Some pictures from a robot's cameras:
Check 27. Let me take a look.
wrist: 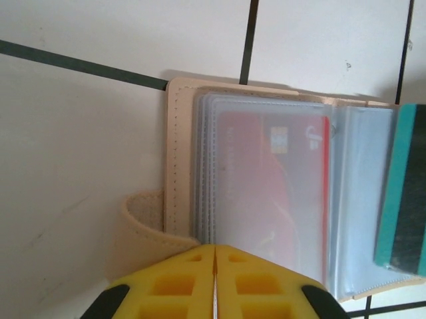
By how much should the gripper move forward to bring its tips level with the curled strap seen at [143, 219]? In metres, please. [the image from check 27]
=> 0.007 metres
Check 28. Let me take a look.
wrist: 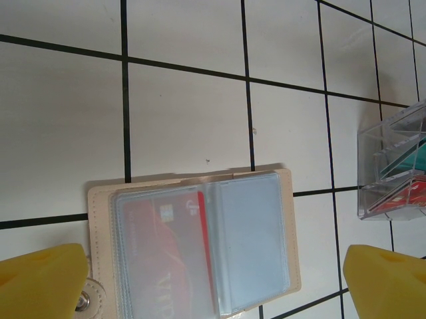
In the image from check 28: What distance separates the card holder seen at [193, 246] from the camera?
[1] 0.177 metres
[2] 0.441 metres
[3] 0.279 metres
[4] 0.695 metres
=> [1] 0.177 metres
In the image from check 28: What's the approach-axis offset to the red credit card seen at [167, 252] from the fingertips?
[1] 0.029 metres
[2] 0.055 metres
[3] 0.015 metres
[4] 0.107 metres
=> [2] 0.055 metres
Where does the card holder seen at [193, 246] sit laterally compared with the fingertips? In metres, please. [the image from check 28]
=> left by 0.014 metres
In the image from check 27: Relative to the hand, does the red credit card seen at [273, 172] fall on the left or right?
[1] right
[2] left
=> [1] right
